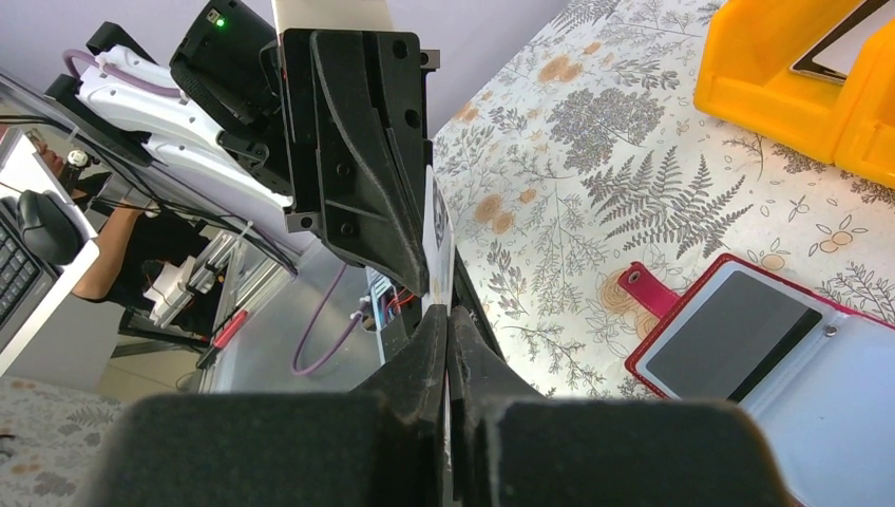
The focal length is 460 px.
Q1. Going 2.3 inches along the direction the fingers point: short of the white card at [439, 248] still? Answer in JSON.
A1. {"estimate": false}

